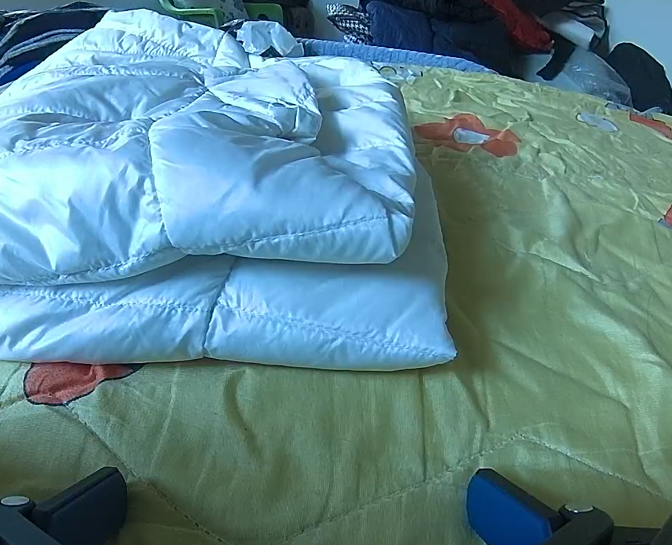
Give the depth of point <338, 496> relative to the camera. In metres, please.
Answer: I'd estimate 0.138 metres.
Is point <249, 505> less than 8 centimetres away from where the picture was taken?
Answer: No
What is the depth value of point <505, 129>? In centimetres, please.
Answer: Approximately 43.5 centimetres.
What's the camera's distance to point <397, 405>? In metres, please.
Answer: It's 0.166 metres away.
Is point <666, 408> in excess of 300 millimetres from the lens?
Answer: No
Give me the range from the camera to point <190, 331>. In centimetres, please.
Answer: Approximately 17.0 centimetres.
